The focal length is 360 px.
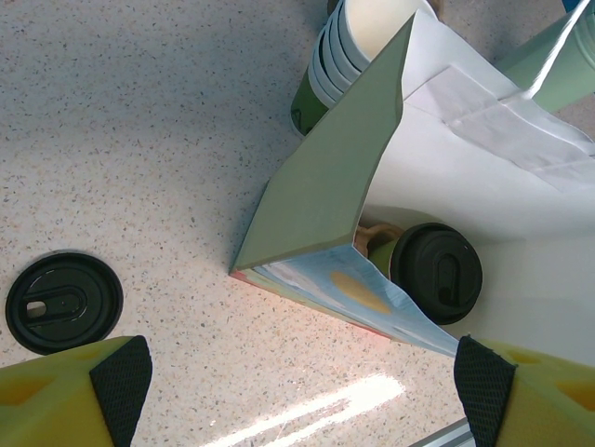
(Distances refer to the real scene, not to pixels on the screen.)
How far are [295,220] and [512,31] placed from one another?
0.60 meters

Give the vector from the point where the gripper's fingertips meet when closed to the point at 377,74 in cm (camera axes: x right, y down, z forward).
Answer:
(3.7, -10.4, 7.8)

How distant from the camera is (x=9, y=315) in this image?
0.30 meters

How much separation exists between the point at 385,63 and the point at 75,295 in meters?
0.31

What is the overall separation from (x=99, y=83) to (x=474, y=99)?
1.152 ft

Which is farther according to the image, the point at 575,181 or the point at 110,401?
the point at 575,181

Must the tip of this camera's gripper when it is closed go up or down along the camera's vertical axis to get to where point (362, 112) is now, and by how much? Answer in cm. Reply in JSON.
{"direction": "up", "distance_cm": 8.7}

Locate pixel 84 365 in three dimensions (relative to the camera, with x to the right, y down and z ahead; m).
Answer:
(-0.043, 0.029, 0.073)

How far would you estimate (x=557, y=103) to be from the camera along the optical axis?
47.5 cm

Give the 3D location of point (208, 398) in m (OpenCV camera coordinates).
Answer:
(-0.085, 0.168, 0.345)

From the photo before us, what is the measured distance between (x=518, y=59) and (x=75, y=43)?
53.7cm

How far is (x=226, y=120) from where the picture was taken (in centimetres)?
40.0

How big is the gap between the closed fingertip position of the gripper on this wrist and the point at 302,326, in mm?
303

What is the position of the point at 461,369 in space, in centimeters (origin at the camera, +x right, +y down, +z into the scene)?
(4.1, 3.6, 9.0)

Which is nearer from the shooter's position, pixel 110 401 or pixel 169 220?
pixel 110 401

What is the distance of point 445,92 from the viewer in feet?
0.64

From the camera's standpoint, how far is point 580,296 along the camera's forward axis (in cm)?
24.7

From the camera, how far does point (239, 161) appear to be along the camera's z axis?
397 millimetres

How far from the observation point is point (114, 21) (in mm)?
380

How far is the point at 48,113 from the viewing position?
0.34m

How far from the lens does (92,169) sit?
1.141ft

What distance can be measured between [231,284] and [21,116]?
254 millimetres

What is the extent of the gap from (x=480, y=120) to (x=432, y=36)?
0.218ft

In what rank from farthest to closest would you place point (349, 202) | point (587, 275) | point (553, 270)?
point (553, 270) → point (587, 275) → point (349, 202)

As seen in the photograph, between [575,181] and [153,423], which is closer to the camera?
[575,181]

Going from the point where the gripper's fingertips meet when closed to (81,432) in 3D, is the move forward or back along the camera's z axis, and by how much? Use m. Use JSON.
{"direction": "back", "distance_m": 0.027}

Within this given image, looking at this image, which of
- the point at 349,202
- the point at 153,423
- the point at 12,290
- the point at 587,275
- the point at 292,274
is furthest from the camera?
the point at 153,423
